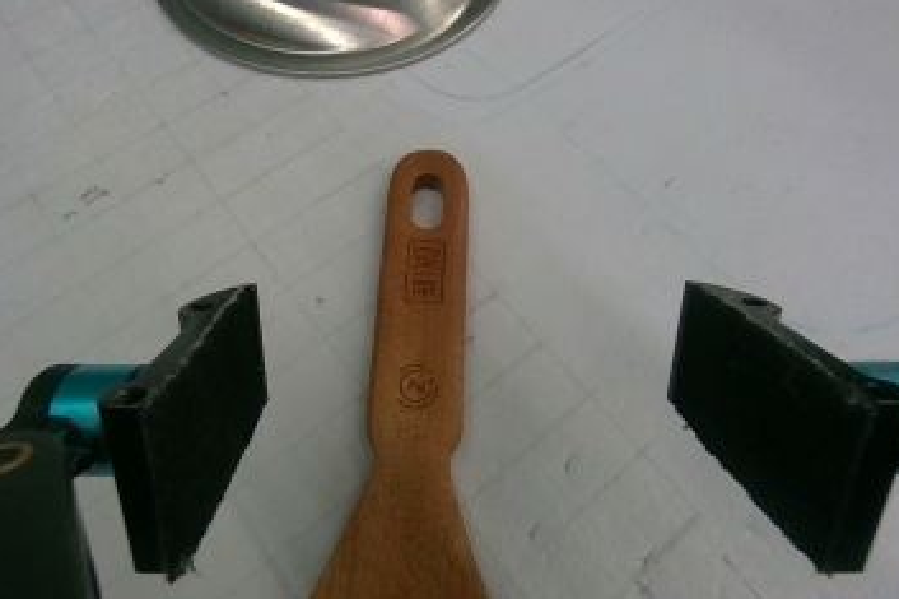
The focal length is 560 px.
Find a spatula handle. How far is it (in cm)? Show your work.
Pixel: (416, 386)
Opposite edges: (377, 306), (464, 309)
Apparent size = √((464 − 377)² + (309 − 306)²) = 87 px
True size ≈ 2.4 cm
Depth = focal length × true size ÷ apparent size = 560 × 2.4 ÷ 87 = 15.4 cm
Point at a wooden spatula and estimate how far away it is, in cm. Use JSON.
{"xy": [403, 554], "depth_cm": 12.9}
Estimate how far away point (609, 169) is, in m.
0.184
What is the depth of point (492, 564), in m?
0.135
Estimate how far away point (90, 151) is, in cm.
18.3
